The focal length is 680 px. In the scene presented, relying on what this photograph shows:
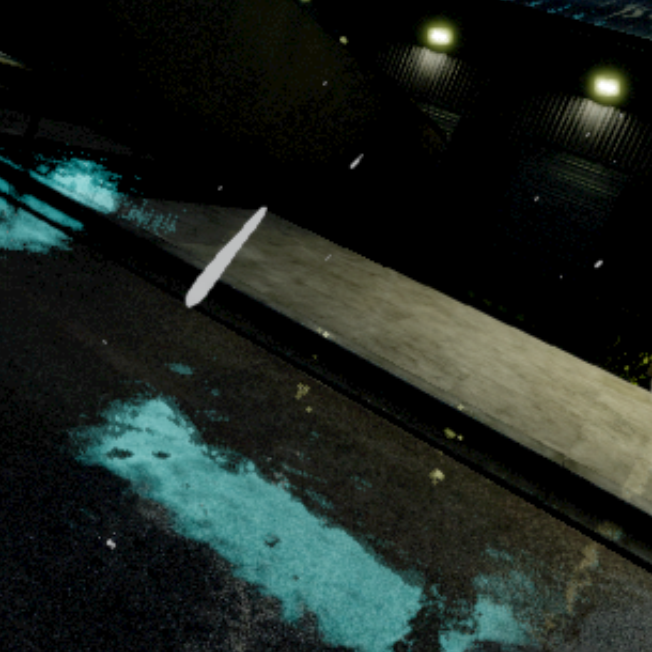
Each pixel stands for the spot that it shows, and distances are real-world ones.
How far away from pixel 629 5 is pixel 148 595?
16881 millimetres

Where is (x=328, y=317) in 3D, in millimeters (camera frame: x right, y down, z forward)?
(20, -130, 7754)

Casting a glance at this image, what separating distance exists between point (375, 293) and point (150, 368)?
4.94 meters

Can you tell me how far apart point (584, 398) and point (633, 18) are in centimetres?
962

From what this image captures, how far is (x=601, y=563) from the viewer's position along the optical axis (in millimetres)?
5299

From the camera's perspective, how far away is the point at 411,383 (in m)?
6.61

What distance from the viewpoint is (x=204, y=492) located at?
164 inches

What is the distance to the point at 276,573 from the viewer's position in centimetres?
374

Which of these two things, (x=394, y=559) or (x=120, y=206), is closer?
(x=394, y=559)

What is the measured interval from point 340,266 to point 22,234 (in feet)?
16.3

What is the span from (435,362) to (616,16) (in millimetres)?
10411

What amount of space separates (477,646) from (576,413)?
4592 millimetres

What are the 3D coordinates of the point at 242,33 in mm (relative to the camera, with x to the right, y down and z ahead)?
(-1299, -4579, 10275)

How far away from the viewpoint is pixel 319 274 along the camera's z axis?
9657mm

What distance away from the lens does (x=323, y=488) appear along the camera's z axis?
4.76 m

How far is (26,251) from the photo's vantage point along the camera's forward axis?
22.5ft

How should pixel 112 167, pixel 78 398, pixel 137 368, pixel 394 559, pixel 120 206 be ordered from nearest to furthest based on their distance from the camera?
1. pixel 394 559
2. pixel 78 398
3. pixel 137 368
4. pixel 120 206
5. pixel 112 167

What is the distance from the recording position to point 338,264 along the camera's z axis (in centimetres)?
1092

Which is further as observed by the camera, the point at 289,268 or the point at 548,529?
the point at 289,268

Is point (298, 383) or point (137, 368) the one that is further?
point (298, 383)

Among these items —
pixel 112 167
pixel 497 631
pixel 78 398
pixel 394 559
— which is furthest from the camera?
pixel 112 167

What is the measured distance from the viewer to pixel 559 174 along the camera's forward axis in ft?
62.4

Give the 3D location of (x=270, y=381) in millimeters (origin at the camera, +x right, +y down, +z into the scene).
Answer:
(-497, 466, 6126)
